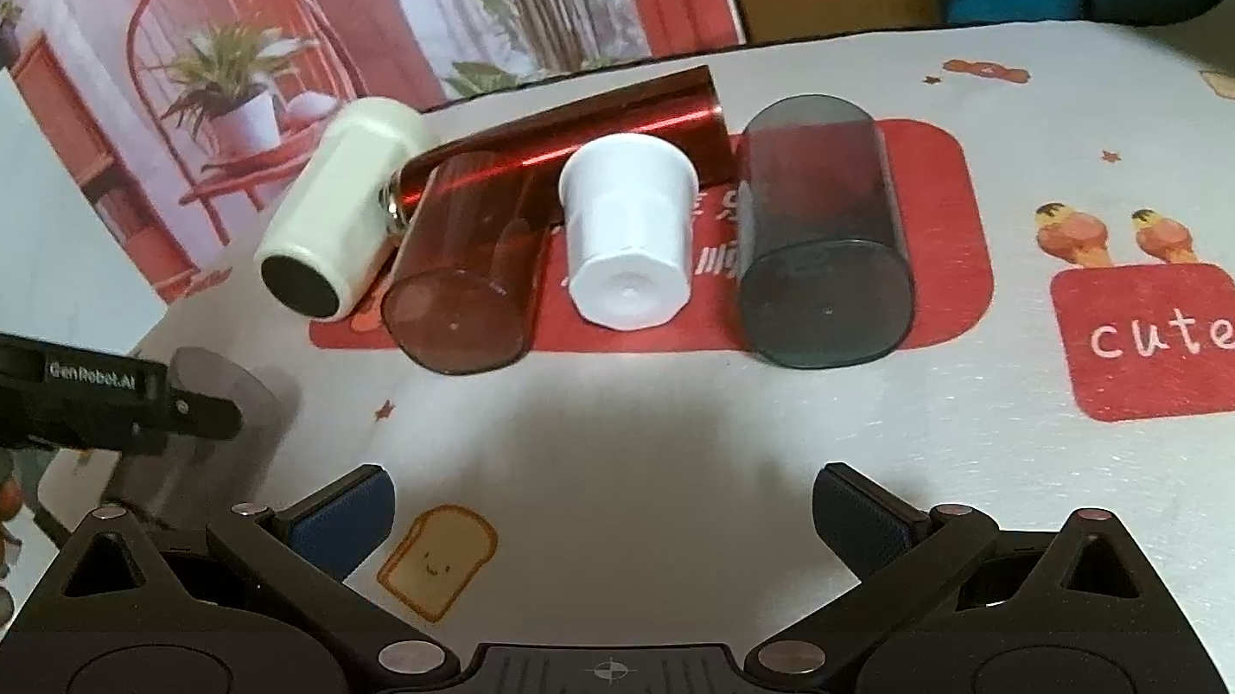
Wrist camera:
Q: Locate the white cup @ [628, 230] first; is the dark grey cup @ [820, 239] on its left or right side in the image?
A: right
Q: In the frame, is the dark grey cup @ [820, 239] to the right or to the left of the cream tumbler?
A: right
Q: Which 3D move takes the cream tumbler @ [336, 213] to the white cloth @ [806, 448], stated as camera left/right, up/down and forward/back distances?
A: right: 8.8 inches, down: 4.1 inches, back: 5.3 inches
